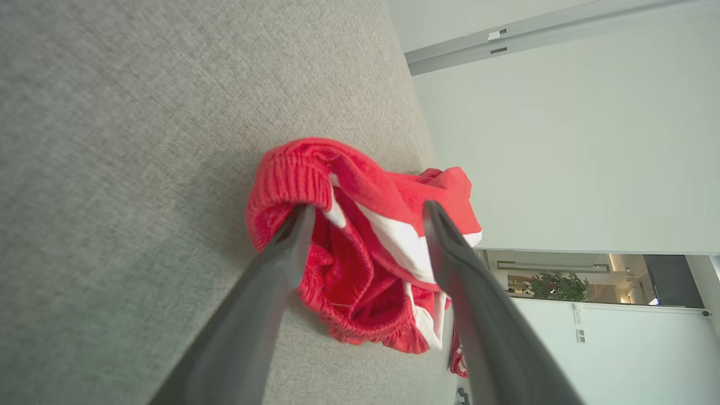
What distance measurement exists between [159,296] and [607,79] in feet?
2.638

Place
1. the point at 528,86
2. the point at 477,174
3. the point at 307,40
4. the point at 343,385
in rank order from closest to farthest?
the point at 307,40, the point at 343,385, the point at 528,86, the point at 477,174

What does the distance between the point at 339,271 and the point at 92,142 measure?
0.355 ft

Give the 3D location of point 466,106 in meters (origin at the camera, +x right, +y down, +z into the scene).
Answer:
(0.285, -0.255, 0.727)

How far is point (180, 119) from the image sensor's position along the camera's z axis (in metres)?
0.096

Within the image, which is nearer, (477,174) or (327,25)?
(327,25)

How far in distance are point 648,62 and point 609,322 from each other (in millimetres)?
3605

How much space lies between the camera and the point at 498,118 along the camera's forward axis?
2.366 feet

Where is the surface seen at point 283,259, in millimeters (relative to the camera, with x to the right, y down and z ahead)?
(-22, 17, 81)

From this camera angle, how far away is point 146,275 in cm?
8.9

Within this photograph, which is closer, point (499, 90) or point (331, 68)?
point (331, 68)

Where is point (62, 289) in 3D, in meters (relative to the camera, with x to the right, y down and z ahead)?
(-0.081, 0.024, 0.071)

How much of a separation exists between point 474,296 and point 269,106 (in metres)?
0.116

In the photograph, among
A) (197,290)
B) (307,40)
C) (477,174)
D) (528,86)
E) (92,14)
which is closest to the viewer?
(92,14)

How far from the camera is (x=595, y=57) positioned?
0.529 meters

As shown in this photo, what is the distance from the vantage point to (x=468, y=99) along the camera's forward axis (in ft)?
2.329

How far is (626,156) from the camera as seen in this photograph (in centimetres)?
68.0

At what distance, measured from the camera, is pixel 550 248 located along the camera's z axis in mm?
1104

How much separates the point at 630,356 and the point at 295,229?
4.082m

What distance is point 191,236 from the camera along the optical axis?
101mm

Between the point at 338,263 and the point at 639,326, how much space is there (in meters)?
4.151

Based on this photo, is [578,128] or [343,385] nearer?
[343,385]

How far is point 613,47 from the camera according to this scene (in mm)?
503
